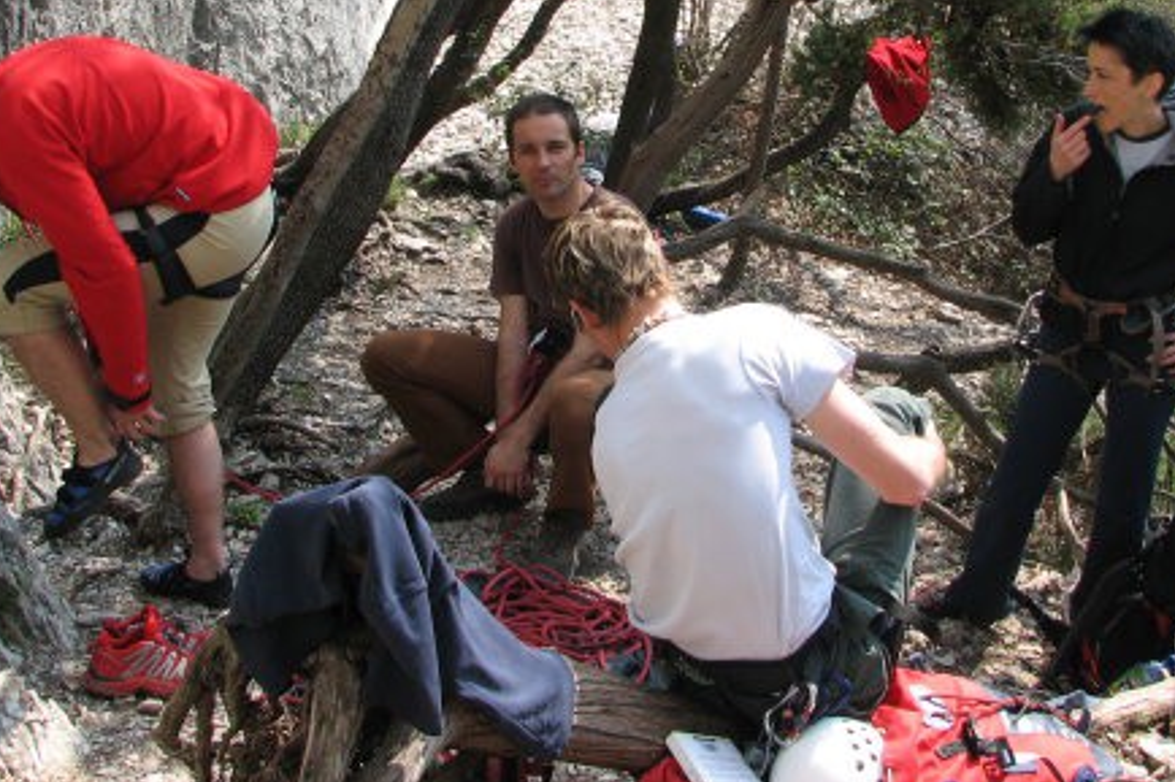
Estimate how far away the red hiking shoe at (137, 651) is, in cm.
332.2
